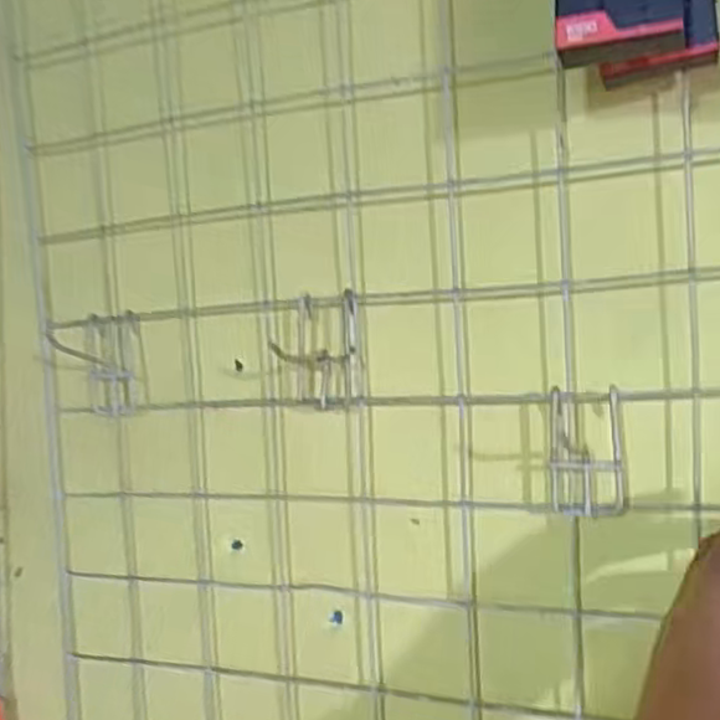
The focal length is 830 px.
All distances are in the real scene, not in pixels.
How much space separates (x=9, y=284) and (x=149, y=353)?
12.1 cm

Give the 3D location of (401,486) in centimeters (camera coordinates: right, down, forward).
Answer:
(2.4, 7.3, 48.0)

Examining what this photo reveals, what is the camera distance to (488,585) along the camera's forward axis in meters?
0.460

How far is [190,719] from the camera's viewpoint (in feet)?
1.719

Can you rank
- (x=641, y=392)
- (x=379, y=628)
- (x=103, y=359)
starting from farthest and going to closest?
(x=103, y=359)
(x=379, y=628)
(x=641, y=392)

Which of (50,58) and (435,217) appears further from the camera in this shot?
(50,58)

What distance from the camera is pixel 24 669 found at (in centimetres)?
56.8

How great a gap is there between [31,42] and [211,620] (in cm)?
39.5

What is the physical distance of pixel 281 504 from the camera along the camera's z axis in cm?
51.0

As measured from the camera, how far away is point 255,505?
512mm

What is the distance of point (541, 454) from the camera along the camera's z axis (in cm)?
45.4

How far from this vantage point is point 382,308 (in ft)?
1.560

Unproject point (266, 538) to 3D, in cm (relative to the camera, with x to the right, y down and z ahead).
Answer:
(-5.9, 11.2, 51.2)

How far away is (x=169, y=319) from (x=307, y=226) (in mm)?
110

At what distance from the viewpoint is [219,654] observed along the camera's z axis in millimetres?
519

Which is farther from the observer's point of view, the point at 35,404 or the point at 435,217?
the point at 35,404

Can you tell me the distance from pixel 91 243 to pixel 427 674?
34.3cm

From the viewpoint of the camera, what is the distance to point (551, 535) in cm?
44.9

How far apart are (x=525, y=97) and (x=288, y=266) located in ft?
0.527

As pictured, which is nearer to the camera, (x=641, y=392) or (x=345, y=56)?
(x=641, y=392)

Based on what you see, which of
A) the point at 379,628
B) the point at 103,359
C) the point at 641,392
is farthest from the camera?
the point at 103,359

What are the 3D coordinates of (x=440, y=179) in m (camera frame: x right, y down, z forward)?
(0.044, -0.099, 0.466)

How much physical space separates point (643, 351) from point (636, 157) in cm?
9.9
